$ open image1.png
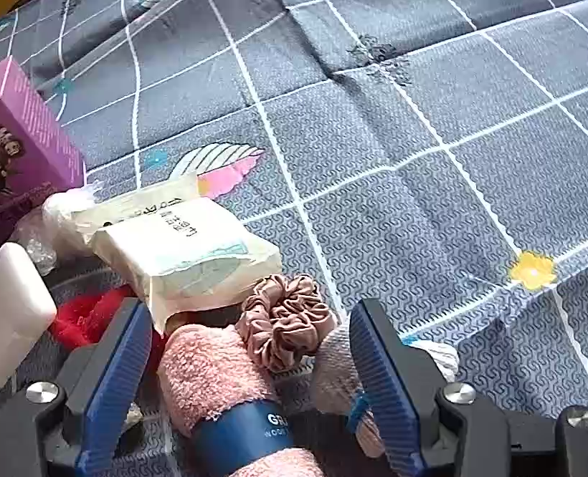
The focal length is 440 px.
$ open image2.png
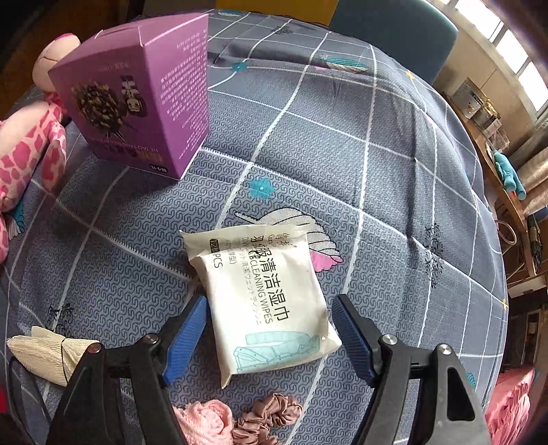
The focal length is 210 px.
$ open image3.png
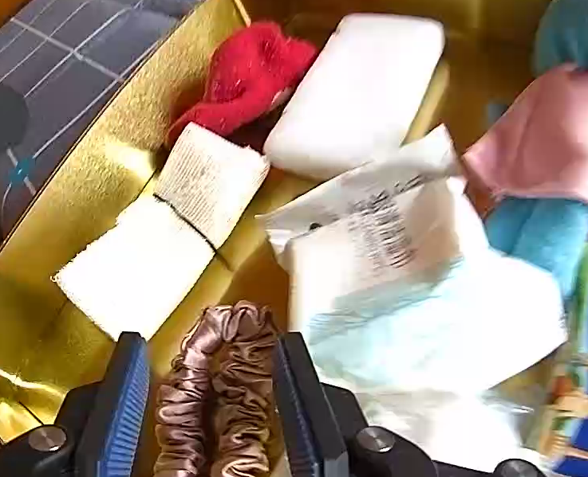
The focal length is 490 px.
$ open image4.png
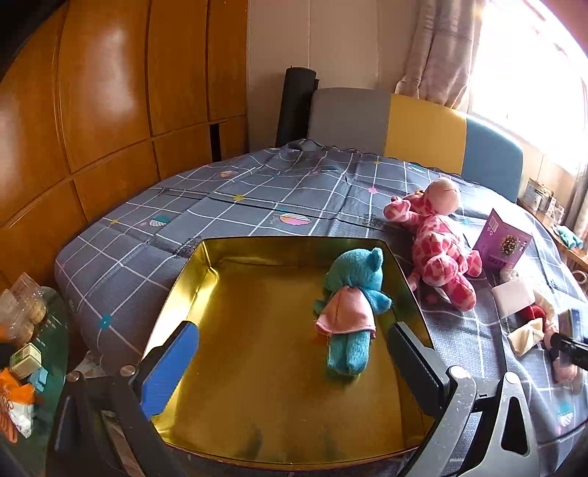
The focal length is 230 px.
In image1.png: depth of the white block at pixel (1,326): 8.2 in.
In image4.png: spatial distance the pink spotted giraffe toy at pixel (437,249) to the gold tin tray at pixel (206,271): 13.1 in.
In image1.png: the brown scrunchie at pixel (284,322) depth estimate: 6.8 in.
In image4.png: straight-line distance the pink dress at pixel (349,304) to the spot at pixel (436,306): 6.1 in.
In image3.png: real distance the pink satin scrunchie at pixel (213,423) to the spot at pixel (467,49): 8.4 in.
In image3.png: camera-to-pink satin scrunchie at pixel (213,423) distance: 6.4 in.
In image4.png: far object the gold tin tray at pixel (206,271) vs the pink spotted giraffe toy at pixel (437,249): The gold tin tray.
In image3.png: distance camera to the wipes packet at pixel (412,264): 5.5 in.
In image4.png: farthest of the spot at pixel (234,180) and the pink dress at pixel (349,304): The spot at pixel (234,180).
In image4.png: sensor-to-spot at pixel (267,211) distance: 19.0 in.
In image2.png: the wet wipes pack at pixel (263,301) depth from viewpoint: 4.6 in.
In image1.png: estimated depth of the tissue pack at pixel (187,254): 8.3 in.
